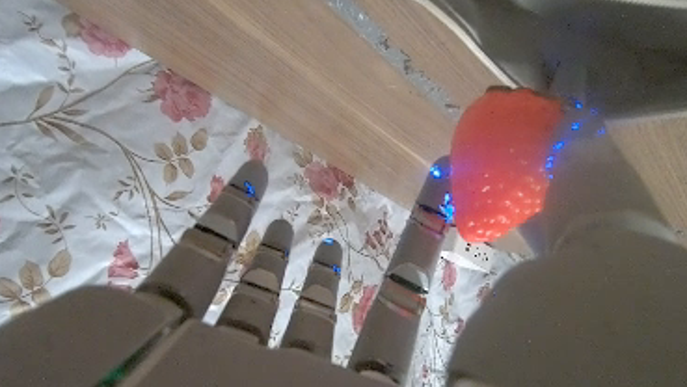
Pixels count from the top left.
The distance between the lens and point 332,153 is 55.2 cm.
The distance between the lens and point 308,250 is 54.9 cm.
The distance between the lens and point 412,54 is 29.5 cm.
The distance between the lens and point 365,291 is 61.7 cm.
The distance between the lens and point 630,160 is 32.9 cm.
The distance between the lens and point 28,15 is 38.1 cm.
